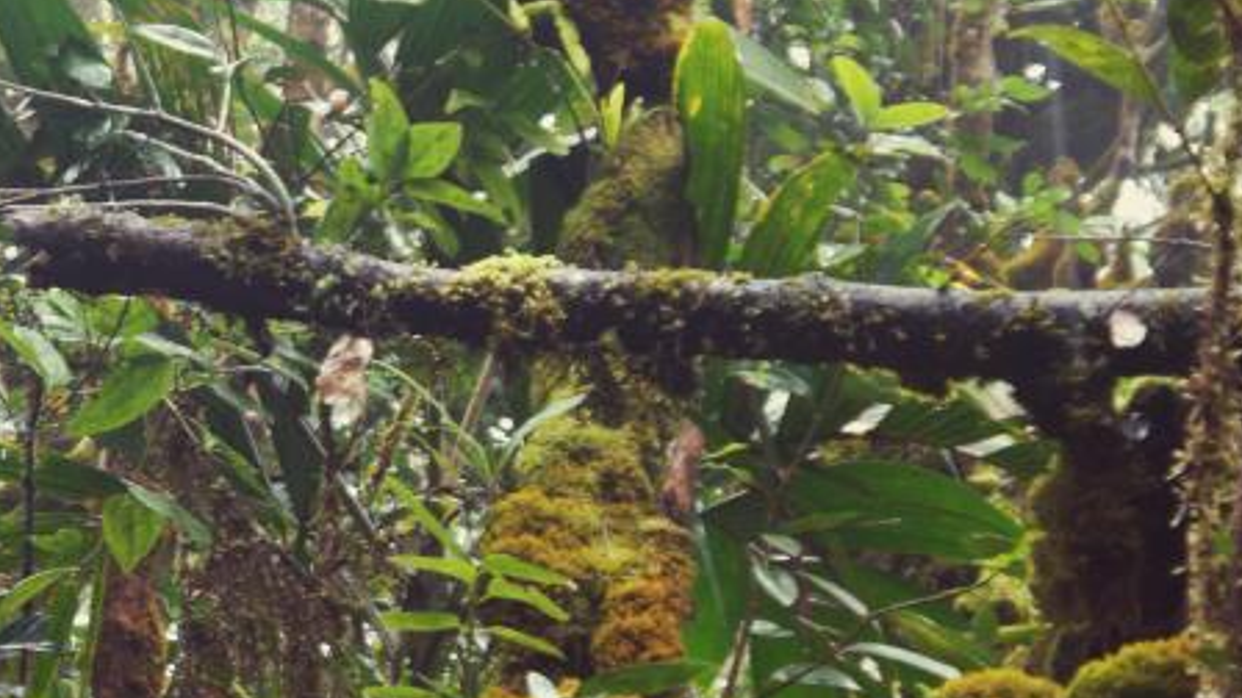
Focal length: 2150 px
> Camera distance of the fallen log at (625,306)? Use m.
2.68m
> Calculate the distance from the surface at (763,511) to the fallen log at (625,306). Use m.
0.36m
> What distance is the surface at (212,405) from the camera at? Use m.
2.99m
> How far away does the surface at (722,535) sit from the point where this was shot? Use m.
2.84m
